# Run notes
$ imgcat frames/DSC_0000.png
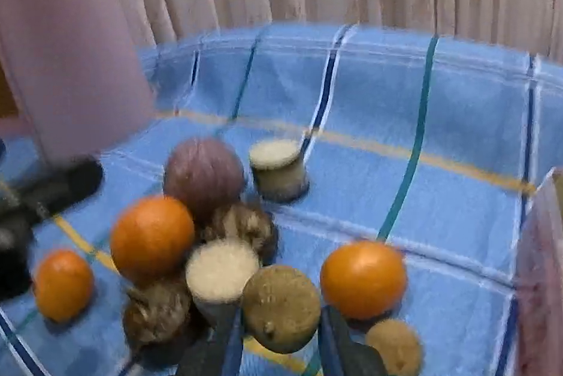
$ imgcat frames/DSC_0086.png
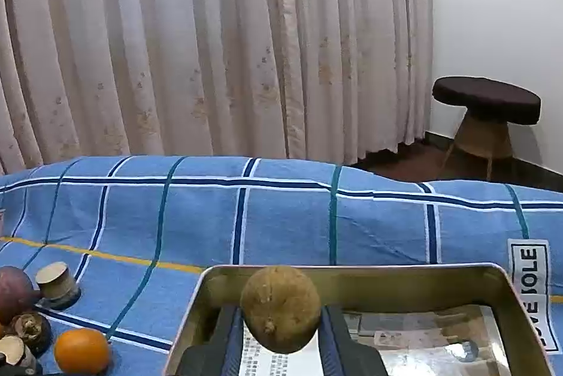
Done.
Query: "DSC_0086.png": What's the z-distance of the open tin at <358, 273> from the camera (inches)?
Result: 8.9 in
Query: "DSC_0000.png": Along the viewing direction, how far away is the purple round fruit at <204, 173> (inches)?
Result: 7.5 in
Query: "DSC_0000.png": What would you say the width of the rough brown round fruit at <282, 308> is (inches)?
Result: 1.0 in
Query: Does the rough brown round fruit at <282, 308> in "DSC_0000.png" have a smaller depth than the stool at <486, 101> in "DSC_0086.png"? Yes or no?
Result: yes
